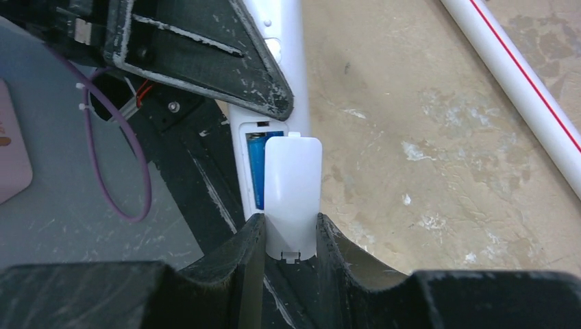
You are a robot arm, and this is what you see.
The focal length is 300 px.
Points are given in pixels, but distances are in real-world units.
Operator: Can you measure the spot at (312, 306) to the spot at (496, 35)?
Robot: Around 0.308 meters, point to point.
Operator: closest to cam between the spot at (312, 306) and the spot at (47, 98)?
Robot: Going with the spot at (312, 306).
Operator: closer to camera: the spot at (167, 60) or the spot at (140, 198)?
Robot: The closer one is the spot at (167, 60).
Operator: Which is the more distant of the spot at (98, 96) and the spot at (409, 172)?
Robot: The spot at (98, 96) is further.
Operator: Looking at this photo, what's the depth of the spot at (496, 35)?
Robot: Approximately 0.257 meters.
